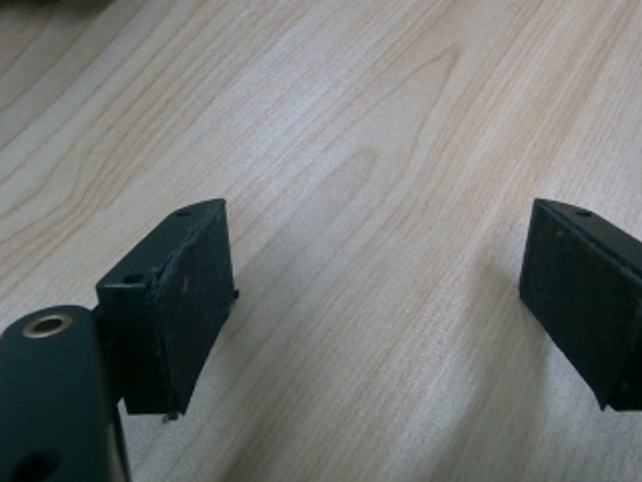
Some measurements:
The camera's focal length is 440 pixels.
Of point (x=462, y=43) and point (x=334, y=286), the shallower in depth is point (x=334, y=286).
Of point (x=119, y=85) and point (x=71, y=300), the one with the larger depth is point (x=119, y=85).
In this image, the depth of point (x=506, y=191) is roughly 11.3 cm.
The z-distance from the camera to point (x=217, y=450) is 9.1 cm.
From where the picture was taken, point (x=544, y=434) is about 8.8 cm away.
